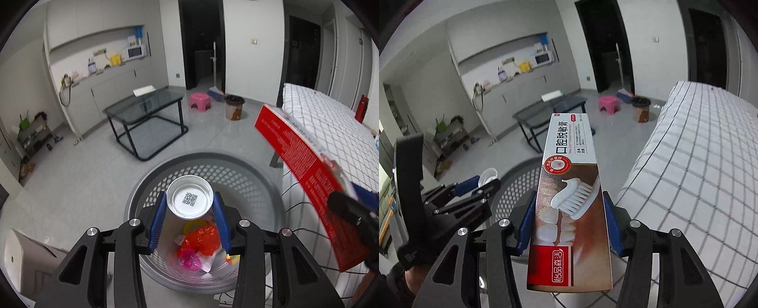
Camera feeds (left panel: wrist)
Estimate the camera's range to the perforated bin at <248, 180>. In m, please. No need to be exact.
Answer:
0.28 m from the camera.
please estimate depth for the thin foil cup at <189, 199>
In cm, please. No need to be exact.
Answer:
About 13 cm from the camera.
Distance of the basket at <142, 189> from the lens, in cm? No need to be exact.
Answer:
It's about 26 cm away.
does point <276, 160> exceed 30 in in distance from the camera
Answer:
yes
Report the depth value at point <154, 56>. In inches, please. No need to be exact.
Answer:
The depth is 86 in.
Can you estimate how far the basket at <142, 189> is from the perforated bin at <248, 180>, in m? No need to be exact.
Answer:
0.21 m or so.
